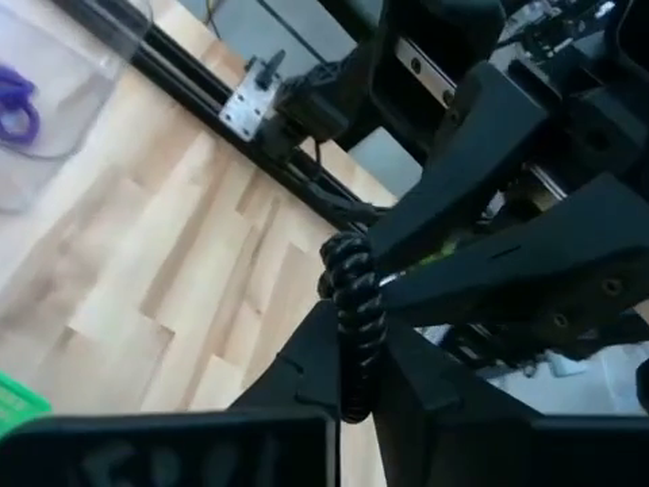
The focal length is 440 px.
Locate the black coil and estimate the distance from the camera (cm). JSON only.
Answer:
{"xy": [353, 344], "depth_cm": 8.6}

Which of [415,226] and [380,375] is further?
[415,226]

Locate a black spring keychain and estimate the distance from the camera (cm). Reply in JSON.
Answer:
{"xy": [352, 292], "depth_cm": 8.6}

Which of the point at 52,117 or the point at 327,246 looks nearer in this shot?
the point at 327,246

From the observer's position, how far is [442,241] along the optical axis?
136 mm

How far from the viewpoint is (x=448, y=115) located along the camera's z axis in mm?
143

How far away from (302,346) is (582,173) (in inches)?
4.09

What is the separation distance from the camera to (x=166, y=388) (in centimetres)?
40.0

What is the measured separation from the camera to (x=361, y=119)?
954 millimetres

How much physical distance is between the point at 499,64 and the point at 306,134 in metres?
0.465

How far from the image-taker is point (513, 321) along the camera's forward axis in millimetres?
134

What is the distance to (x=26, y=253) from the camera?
369 millimetres

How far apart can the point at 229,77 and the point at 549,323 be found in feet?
2.052

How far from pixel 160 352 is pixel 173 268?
0.091 m

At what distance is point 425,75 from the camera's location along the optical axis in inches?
6.52

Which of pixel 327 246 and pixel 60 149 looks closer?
pixel 327 246

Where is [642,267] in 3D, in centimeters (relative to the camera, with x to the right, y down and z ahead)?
(7.6, 0.6, 10.5)

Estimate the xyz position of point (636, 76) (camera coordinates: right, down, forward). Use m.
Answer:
(0.089, -0.048, 0.125)

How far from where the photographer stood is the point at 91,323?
380mm
